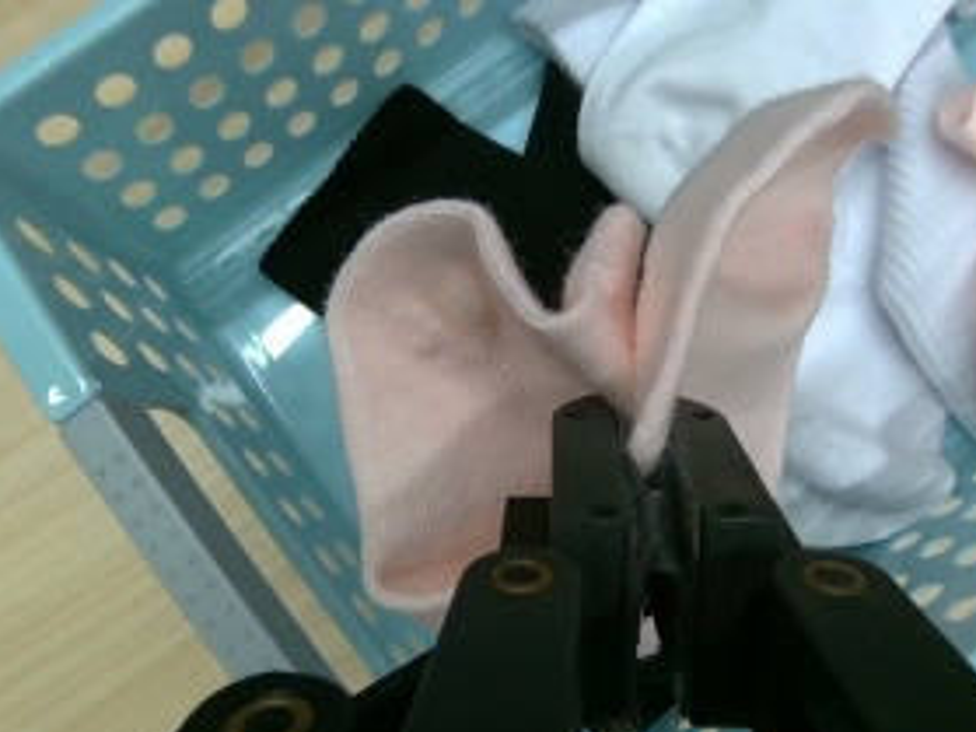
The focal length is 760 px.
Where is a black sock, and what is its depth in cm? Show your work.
Pixel: (421, 166)
Edge pixels: (313, 194), (596, 181)
Size in the image = √((596 - 313)² + (194 - 181)²) = 283 px
Real size ≈ 8.3 cm
Depth = focal length · real size / size in the image = 760 · 8.3 / 283 = 22.3 cm
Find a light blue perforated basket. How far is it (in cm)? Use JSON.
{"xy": [19, 225], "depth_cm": 15.6}
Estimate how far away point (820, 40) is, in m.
0.206
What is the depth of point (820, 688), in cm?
6.2
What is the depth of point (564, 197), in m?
0.214
